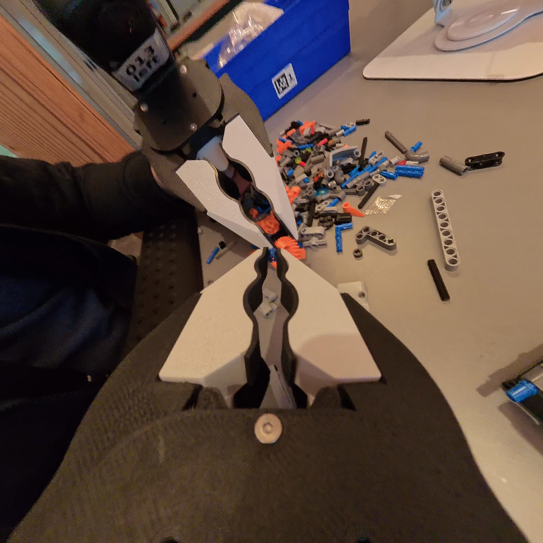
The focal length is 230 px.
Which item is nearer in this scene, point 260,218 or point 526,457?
point 526,457

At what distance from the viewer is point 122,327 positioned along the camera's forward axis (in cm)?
29.1

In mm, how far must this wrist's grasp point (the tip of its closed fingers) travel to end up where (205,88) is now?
132

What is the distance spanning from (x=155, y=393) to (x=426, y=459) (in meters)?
0.063

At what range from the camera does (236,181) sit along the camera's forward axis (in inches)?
9.41

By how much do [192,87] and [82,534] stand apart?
0.226 metres

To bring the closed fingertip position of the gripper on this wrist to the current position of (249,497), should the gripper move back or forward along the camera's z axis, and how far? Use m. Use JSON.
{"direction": "back", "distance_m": 0.112}

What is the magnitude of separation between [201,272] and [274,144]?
23.6 centimetres

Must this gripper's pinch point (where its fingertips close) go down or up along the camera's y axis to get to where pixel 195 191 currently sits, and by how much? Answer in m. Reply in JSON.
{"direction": "up", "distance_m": 0.048}

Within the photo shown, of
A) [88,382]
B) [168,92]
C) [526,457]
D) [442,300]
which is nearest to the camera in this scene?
[526,457]

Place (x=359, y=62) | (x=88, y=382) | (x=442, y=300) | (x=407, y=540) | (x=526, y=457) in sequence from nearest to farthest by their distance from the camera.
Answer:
(x=407, y=540) < (x=526, y=457) < (x=442, y=300) < (x=88, y=382) < (x=359, y=62)

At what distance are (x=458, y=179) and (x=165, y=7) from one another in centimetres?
653.7

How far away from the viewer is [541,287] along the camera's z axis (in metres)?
0.131

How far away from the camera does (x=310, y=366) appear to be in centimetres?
6.7

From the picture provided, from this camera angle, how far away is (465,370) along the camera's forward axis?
0.128 metres

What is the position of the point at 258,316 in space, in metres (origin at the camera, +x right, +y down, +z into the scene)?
(-0.012, 0.042, 0.211)

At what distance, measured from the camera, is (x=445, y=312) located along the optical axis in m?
0.147

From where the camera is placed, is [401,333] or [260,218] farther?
[260,218]

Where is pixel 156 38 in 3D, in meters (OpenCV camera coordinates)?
(-0.072, -0.146, 0.142)

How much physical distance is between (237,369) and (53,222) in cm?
37.4

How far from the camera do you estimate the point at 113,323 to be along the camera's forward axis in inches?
11.34

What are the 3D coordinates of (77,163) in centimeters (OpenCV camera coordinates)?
(-51.1, -28.5, 60.0)

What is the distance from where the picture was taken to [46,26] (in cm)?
322.3

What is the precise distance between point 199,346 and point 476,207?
214 millimetres

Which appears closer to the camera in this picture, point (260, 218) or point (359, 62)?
point (260, 218)

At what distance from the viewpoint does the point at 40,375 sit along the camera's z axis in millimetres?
211

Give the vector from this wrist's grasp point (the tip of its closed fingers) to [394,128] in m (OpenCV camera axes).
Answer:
(0.137, -0.144, 0.101)
